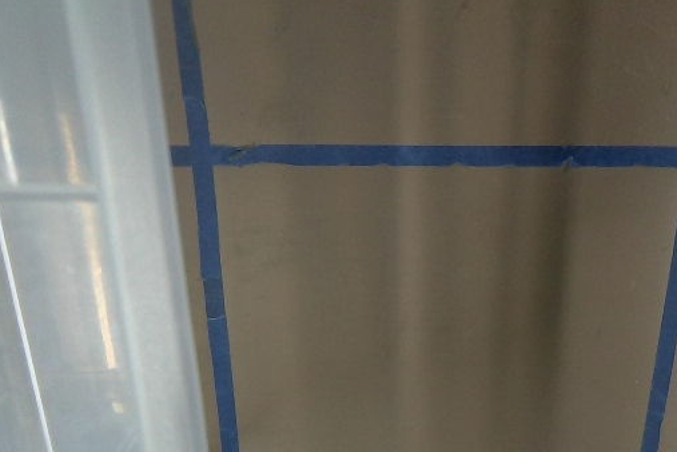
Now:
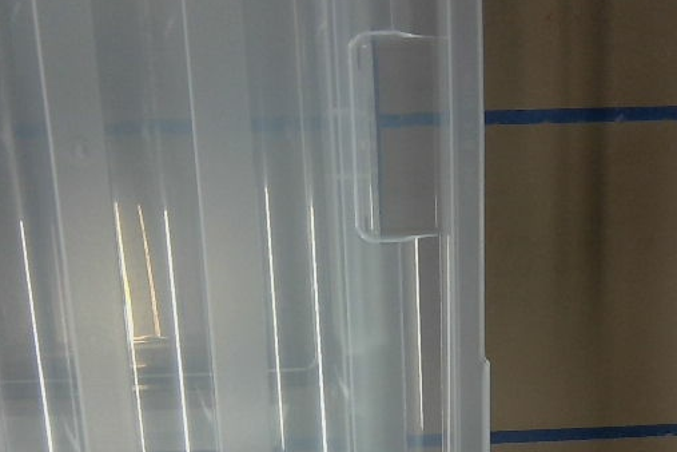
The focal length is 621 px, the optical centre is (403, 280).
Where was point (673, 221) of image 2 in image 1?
[636, 306]
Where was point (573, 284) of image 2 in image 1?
[491, 381]
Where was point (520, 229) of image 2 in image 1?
[418, 310]
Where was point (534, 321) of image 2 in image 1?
[437, 425]
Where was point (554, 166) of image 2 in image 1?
[469, 227]
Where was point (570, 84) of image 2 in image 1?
[497, 111]
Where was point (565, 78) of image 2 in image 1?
[489, 101]
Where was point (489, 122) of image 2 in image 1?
[374, 163]
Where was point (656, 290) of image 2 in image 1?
[604, 393]
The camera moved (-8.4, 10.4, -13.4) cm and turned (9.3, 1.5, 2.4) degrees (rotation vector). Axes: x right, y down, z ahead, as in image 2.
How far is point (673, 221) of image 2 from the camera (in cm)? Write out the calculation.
Match in image 1: (636, 306)
Lens distortion: small
Corrected for the turn = (636, 306) rotated by (-9.3, -1.5, -2.4) degrees = (625, 398)
Disparity in y = 398 - 221 = 177 px
Pixels from centre = 398 - 280 = 118 px
Depth = (focal length * move down - pixels from centre * move ahead) / disparity = (621 * 10.4 - 118 * (-13.4)) / 177 = (6458.4 - (-1581.2)) / 177 = 8039.6 / 177 = 45.4 cm
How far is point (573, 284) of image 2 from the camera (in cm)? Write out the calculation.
Match in image 1: (491, 381)
Lens distortion: small
Corrected for the turn = (491, 381) rotated by (-9.3, -1.5, -2.4) degrees = (484, 484)
Disparity in y = 484 - 284 = 200 px
Pixels from centre = 484 - 280 = 204 px
Depth = (focal length * move down - pixels from centre * move ahead) / disparity = (621 * 10.4 - 204 * (-13.4)) / 200 = (6458.4 - (-2733.6)) / 200 = 9192 / 200 = 46.0 cm
